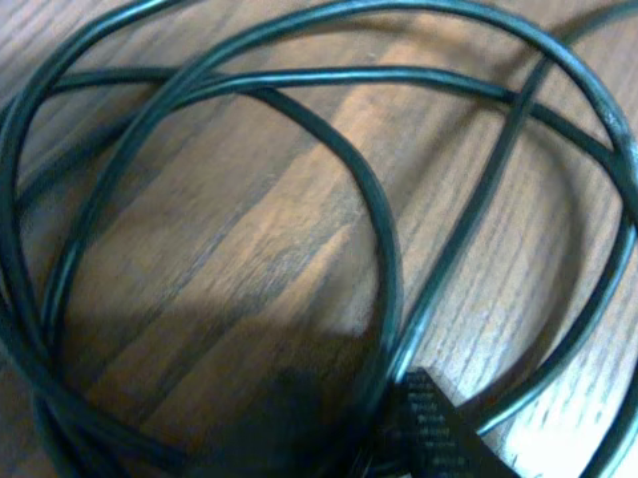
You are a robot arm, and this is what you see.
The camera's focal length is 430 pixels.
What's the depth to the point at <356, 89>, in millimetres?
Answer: Roughly 124 millimetres.
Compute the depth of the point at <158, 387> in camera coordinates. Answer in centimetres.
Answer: Roughly 10.4 centimetres.
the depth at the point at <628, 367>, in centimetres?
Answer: Roughly 10.4 centimetres.
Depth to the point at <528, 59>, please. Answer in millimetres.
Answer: Roughly 127 millimetres.
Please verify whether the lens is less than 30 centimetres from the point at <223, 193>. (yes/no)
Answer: Yes.
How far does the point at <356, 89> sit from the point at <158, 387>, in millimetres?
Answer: Roughly 94 millimetres.
